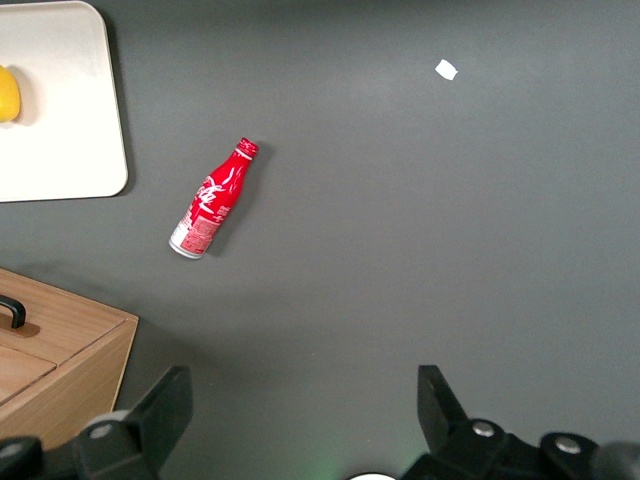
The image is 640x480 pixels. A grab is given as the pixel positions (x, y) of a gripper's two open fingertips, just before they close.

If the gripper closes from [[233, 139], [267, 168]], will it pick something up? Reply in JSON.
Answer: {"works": false, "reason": "off_balance"}

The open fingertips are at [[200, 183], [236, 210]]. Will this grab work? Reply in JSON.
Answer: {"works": true}

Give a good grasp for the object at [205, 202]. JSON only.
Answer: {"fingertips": [[197, 185], [238, 212]]}

